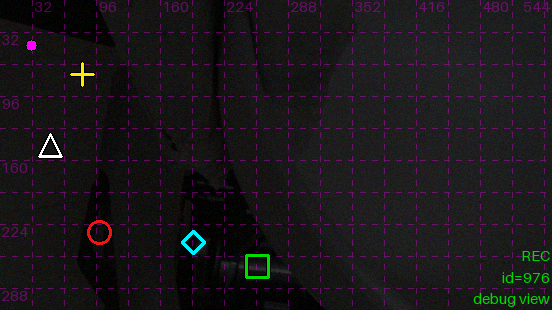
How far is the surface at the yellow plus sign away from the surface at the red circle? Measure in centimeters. It's about 45.5 cm.
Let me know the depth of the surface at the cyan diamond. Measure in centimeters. About 96.8 cm.
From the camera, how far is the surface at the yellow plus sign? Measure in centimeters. Depth: 131.9 cm.
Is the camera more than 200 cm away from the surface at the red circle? no
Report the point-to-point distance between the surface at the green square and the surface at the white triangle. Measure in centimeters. 57.0 cm
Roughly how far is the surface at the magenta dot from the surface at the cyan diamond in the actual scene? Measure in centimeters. It's about 64.6 cm.
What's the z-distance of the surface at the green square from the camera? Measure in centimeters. About 88.8 cm.
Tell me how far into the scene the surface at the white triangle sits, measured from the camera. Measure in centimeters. Depth: 122.6 cm.
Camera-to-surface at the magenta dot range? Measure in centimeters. 131.2 cm.
